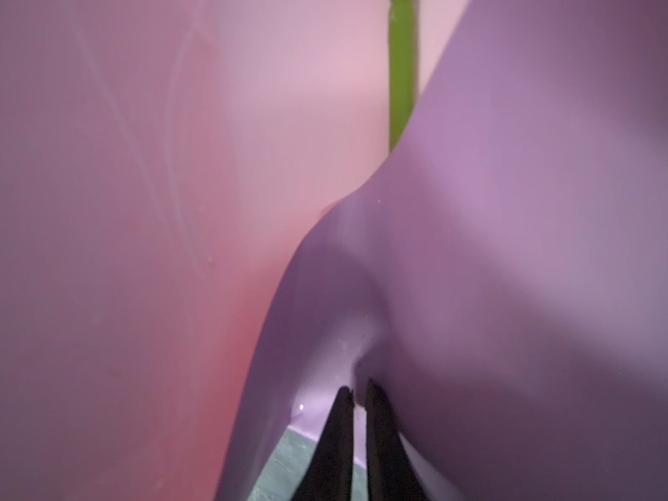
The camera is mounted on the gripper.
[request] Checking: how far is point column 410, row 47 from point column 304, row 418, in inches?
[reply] 5.1 inches
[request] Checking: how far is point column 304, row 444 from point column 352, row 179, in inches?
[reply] 4.5 inches
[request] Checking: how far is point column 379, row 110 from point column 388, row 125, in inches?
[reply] 0.2 inches
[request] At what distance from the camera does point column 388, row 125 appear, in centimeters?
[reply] 7.1 centimeters
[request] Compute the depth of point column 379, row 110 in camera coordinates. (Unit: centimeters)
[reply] 7.1 centimeters
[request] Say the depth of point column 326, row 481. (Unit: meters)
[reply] 0.062 meters
